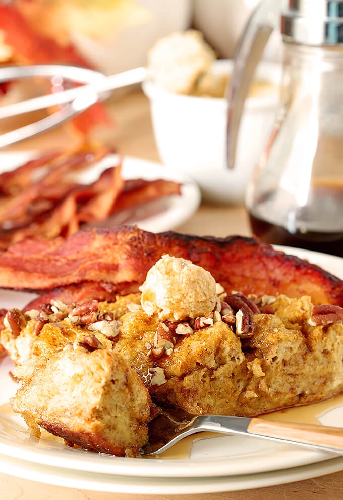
Between the butter pat seen at (178, 290) and the baked bread piece seen at (88, 401), how far is it in centimetres?
Straight line: 7.3 centimeters.
How wide is the butter in bowl from the gripper's point of view in centimetres?
It's about 9.8 centimeters across.
How much distance lies between the pecan half seen at (242, 303) and the butter in bowl seen at (206, 115), point to point in centimetres?
approx 29.0 centimeters
What width must the gripper clear to close on the butter pat seen at (178, 290) in centimetres?
Probably around 3.4 centimeters.
In this image, which is closer: the butter pat seen at (178, 290) or the butter in bowl?
The butter pat, I think.
Grasp planning: width of the baked bread piece seen at (88, 401) in centimetres?
About 5.3 centimeters.
Which is the closer of the two, the baked bread piece seen at (88, 401) or the pecan half seen at (242, 303)?
The baked bread piece is nearer.
